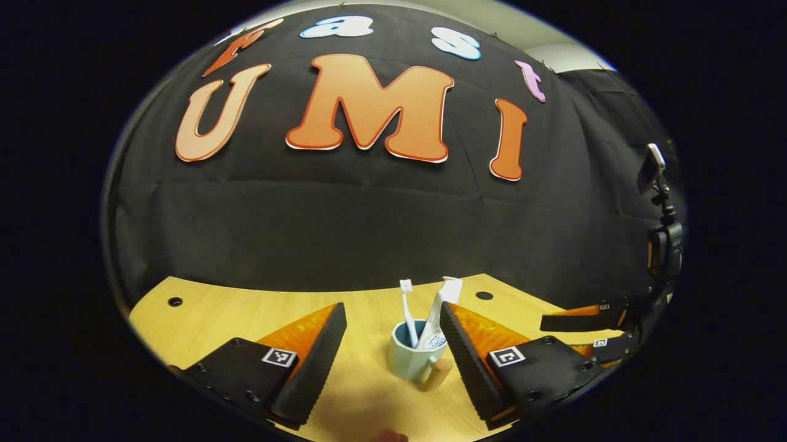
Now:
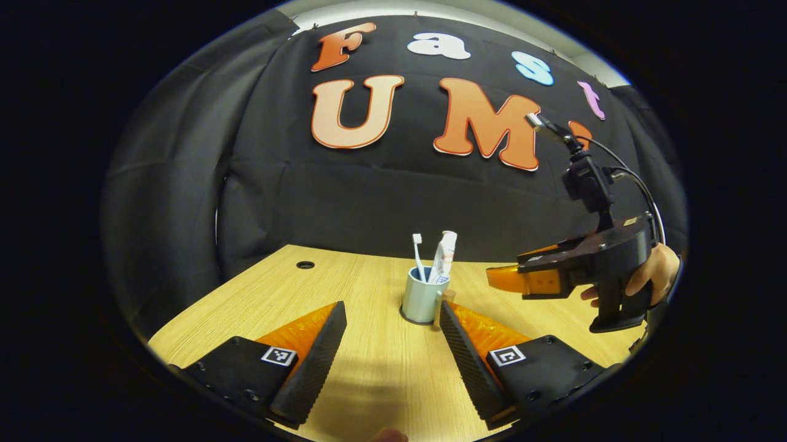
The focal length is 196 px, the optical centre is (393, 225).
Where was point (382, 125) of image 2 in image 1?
[230, 125]
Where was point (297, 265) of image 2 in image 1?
[169, 302]
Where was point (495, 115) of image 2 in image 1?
[382, 91]
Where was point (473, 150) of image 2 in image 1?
[343, 140]
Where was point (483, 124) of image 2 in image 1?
[361, 104]
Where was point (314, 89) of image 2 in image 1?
[191, 95]
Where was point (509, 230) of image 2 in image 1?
[411, 246]
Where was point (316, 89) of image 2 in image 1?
[192, 96]
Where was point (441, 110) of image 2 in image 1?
[305, 93]
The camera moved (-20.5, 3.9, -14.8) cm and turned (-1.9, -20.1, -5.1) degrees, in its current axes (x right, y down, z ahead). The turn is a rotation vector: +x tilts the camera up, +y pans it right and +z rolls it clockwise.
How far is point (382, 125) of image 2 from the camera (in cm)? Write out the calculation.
Same point in image 1: (230, 125)
Lens distortion: too large to triangulate
Estimated depth ≈ 54.2 cm
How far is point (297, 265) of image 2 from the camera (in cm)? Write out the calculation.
Same point in image 1: (169, 302)
Lens distortion: too large to triangulate
Estimated depth ≈ 53.2 cm
